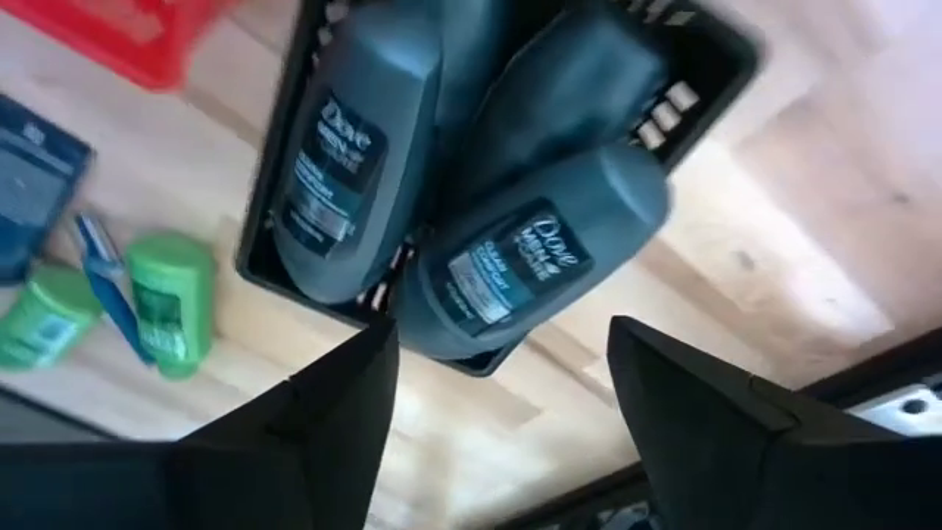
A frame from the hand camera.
Input: Someone sharing the camera's viewpoint is told to glance toward the dark basket at <711, 53>. With 12 o'clock straight ahead, should they glance nearer 9 o'clock or 3 o'clock?
Output: 3 o'clock
Input: If the image were rotated by four quarter turns, would the dark basket at <711, 53> sit on the right or left?
Output: right
